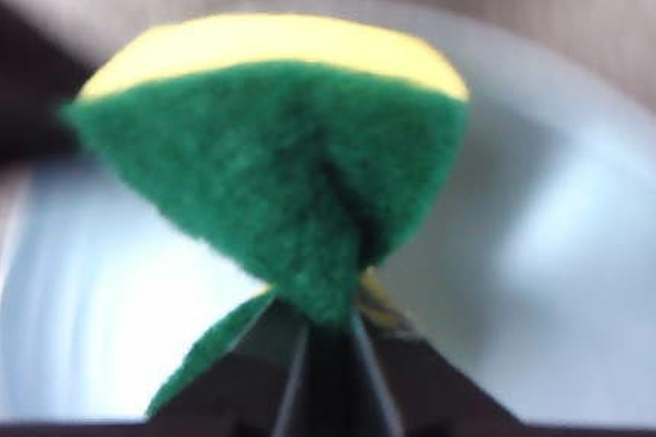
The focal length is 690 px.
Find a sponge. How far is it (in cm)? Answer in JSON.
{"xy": [295, 138], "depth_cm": 10.9}
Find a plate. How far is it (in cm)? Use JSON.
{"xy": [584, 269], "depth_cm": 23.9}
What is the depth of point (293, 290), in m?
0.110
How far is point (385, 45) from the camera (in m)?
0.124
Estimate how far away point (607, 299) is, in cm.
23.5
